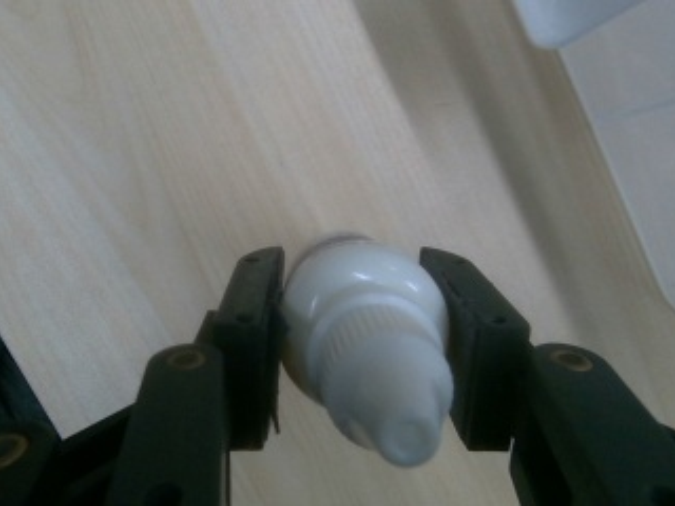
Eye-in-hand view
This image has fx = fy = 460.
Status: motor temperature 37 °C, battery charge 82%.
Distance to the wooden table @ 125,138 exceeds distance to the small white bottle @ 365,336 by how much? The extra depth of the wooden table @ 125,138 over the small white bottle @ 365,336 is 0.077 metres.
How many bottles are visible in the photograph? There is one bottle visible.
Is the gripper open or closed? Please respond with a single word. Closed
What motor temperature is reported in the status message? 37 °C
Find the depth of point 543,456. From the lens, point 543,456 is about 0.068 metres away.
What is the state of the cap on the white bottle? Closed, on the bottle
